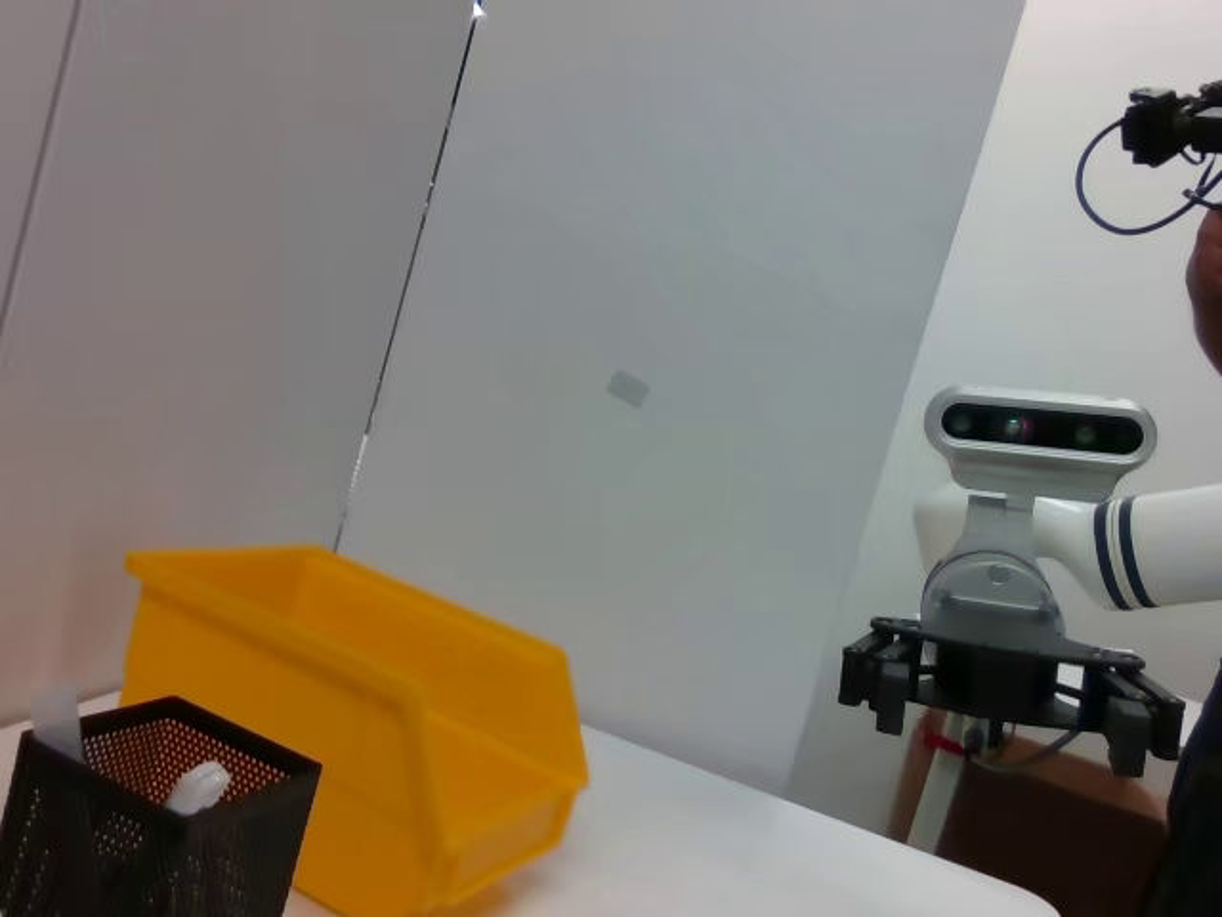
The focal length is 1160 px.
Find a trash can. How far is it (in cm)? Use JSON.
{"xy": [380, 726], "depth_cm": 52.1}
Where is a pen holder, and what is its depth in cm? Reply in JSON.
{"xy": [144, 810], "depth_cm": 36.1}
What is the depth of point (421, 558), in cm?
96.4
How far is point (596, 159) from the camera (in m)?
0.923
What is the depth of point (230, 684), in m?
0.557
